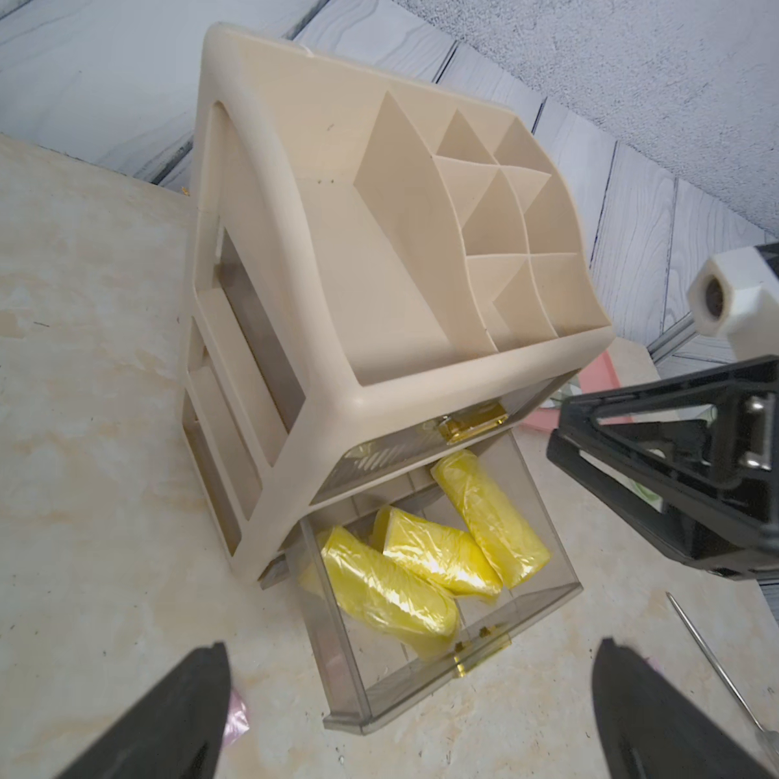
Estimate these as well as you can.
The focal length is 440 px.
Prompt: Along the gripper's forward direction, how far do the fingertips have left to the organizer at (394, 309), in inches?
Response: 6.3in.

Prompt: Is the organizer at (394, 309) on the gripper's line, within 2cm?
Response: nope

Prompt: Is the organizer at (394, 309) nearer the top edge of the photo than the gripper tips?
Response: Yep.

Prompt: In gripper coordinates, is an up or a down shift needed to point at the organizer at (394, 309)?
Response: Up.

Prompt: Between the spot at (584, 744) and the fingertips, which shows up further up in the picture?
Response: The fingertips.

